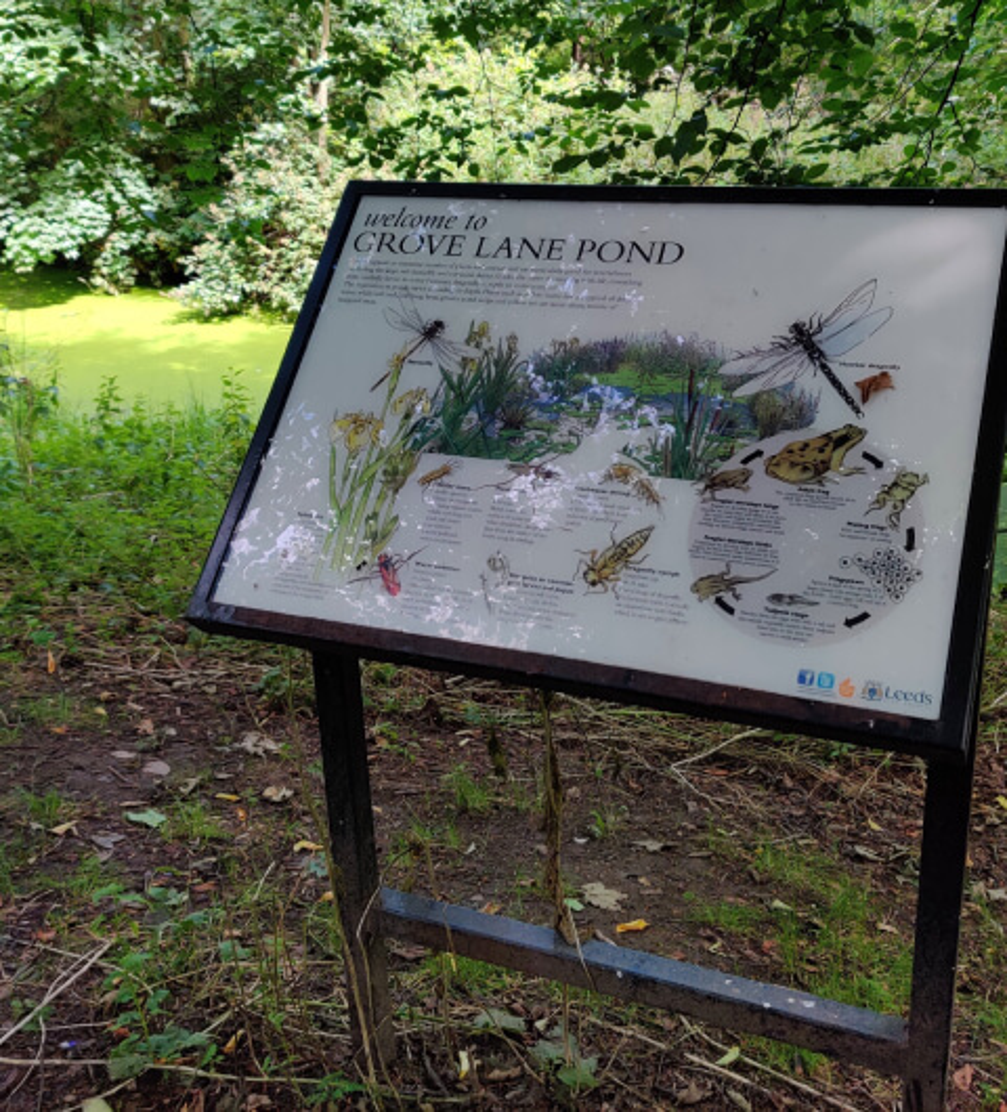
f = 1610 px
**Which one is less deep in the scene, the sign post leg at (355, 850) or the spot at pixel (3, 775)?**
sign post leg at (355, 850)

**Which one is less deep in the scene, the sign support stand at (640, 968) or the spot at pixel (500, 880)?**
sign support stand at (640, 968)

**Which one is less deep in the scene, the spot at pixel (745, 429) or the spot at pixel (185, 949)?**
spot at pixel (745, 429)

